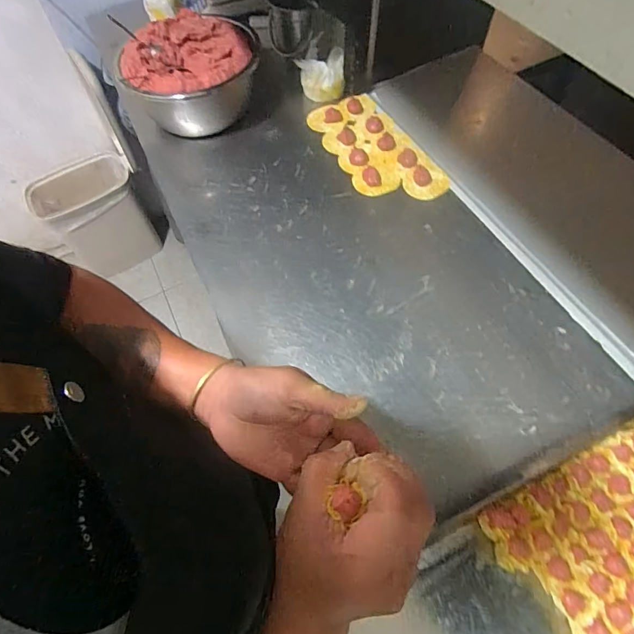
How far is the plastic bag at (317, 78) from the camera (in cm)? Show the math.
Edges: (333, 47), (333, 101)
Physical span ≈ 11.7 cm
Apparent span = 101 - 47 = 54 px
Focal length ≈ 400 px
Depth = focal length * physical span / apparent span = 400 * 11.7 / 54 = 86.7 cm
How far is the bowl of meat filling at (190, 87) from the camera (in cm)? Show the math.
Edges: (114, 66), (258, 66)
Physical span ≈ 29.7 cm
Apparent span = 258 - 114 = 144 px
Depth = focal length * physical span / apparent span = 400 * 29.7 / 144 = 82.5 cm
